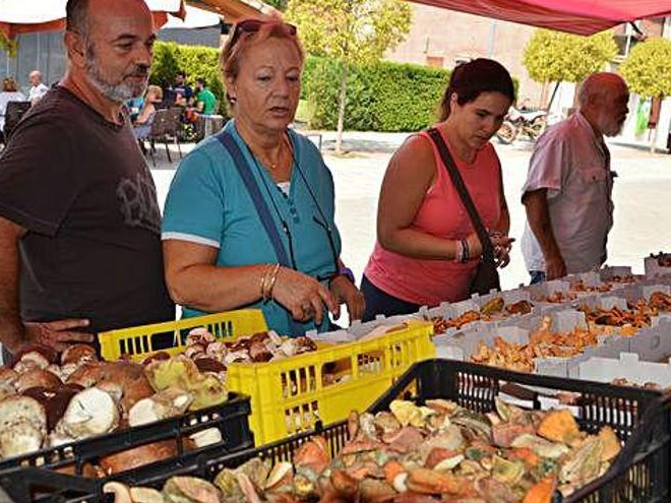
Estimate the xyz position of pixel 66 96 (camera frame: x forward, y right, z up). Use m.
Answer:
(2.43, -0.74, 0.43)

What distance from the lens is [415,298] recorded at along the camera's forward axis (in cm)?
340

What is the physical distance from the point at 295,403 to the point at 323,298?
68cm

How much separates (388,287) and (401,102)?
21.7 meters

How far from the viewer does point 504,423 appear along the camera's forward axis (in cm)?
124

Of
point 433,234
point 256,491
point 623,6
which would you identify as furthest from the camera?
point 623,6

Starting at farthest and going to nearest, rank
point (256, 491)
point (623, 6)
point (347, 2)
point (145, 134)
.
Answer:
1. point (347, 2)
2. point (145, 134)
3. point (623, 6)
4. point (256, 491)

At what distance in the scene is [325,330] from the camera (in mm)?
2461

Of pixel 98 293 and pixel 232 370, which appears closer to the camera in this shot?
pixel 232 370

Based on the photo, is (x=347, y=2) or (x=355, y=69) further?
(x=355, y=69)

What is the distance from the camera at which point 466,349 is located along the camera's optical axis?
2183mm

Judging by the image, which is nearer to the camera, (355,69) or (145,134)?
(145,134)

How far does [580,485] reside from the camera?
108cm

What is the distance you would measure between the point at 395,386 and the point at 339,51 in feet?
56.5

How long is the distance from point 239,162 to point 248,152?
5 cm

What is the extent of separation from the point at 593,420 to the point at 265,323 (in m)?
1.02

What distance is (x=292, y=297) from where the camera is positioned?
81.0 inches

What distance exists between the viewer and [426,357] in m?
1.64

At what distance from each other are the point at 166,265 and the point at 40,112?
22.4 inches

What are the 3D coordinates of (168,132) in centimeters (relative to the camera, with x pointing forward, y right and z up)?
(1491, -282, 201)

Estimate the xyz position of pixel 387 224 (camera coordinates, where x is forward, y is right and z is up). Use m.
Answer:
(3.25, 0.19, 0.10)

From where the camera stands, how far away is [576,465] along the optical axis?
1098 millimetres

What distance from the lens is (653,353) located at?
7.81 ft
